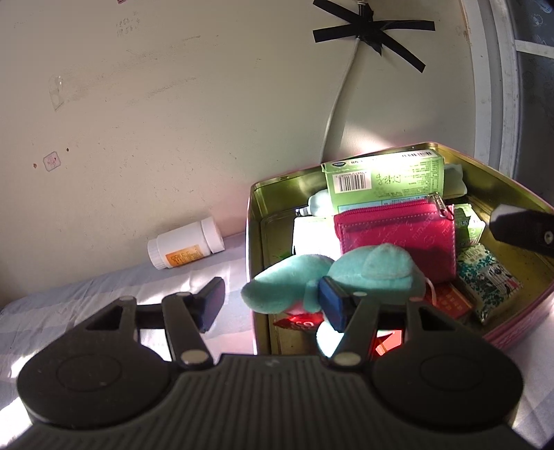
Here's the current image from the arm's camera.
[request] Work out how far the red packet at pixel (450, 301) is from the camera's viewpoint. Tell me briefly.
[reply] Somewhere near 6.3 in.
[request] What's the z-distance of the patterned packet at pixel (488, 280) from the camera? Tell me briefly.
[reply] Looks like 6.3 in.
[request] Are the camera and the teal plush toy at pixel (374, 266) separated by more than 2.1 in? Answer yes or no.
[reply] yes
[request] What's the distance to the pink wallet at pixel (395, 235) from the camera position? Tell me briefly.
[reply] I'd estimate 7.0 in.
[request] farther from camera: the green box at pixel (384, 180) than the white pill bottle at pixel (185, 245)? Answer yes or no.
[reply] no
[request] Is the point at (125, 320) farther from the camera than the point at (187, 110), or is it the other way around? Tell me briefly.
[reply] The point at (187, 110) is further.
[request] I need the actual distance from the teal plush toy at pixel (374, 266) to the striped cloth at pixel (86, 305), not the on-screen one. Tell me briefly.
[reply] The distance is about 15.9 in.
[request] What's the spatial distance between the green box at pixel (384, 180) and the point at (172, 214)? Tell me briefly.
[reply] 11.3 in
